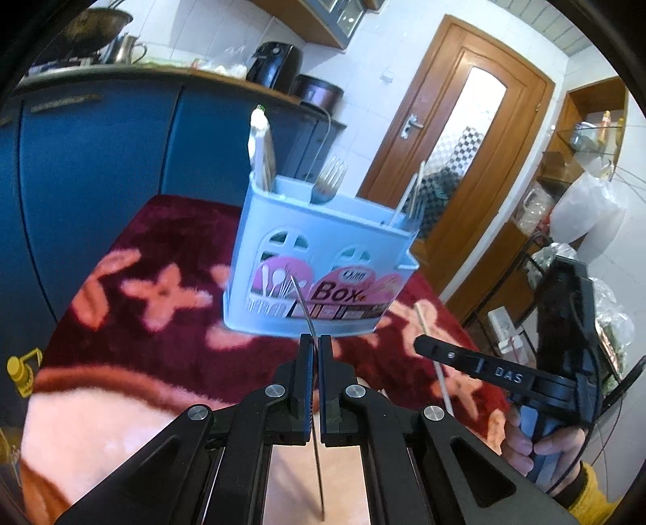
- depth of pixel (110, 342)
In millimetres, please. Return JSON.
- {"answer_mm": 152}
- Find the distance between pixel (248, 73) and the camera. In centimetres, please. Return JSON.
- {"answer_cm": 78.8}
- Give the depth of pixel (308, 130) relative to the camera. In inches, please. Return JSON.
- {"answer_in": 42.5}
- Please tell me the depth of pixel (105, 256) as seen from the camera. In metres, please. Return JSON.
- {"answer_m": 0.225}
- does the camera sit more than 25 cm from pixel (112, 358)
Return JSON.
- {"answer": false}
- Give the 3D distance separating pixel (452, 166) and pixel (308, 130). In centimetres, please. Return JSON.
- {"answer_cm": 91.8}
